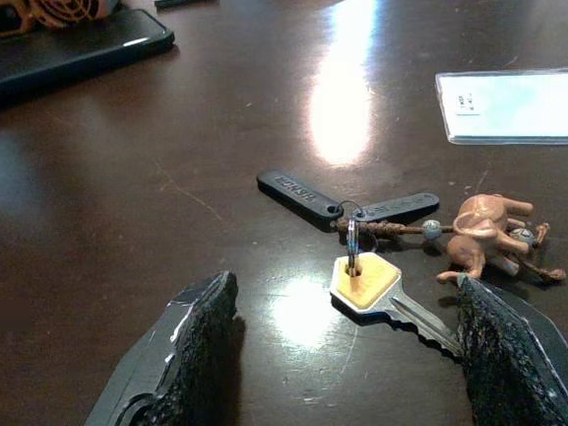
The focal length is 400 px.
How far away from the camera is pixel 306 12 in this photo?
334 millimetres

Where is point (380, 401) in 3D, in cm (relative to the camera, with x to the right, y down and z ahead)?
(2.5, 4.8, 10.2)

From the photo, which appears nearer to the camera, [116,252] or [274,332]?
[274,332]

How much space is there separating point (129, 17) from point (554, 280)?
0.363m

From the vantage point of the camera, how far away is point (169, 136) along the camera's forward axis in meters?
0.213

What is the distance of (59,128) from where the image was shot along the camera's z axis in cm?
23.8

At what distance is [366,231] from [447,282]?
0.100 feet

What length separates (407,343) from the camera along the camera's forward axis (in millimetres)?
112

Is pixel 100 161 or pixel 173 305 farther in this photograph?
pixel 100 161

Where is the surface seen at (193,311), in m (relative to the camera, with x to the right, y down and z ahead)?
(-0.020, 0.021, 0.087)

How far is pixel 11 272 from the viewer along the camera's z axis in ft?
0.492

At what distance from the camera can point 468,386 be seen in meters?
0.098

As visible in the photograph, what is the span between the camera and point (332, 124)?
20.0cm

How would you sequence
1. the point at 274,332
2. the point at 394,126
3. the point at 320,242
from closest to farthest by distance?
the point at 274,332 → the point at 320,242 → the point at 394,126

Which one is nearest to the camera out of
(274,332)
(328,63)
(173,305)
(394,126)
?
(173,305)

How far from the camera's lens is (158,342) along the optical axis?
0.078 m

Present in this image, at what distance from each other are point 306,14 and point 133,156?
207 millimetres

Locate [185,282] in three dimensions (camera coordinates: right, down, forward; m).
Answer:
(-0.034, 0.024, 0.137)

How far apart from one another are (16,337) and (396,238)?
12.9cm

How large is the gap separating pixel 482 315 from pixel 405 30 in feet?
0.797

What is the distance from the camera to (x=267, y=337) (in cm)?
11.8

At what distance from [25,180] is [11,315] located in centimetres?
9.1

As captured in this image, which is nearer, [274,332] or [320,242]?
[274,332]
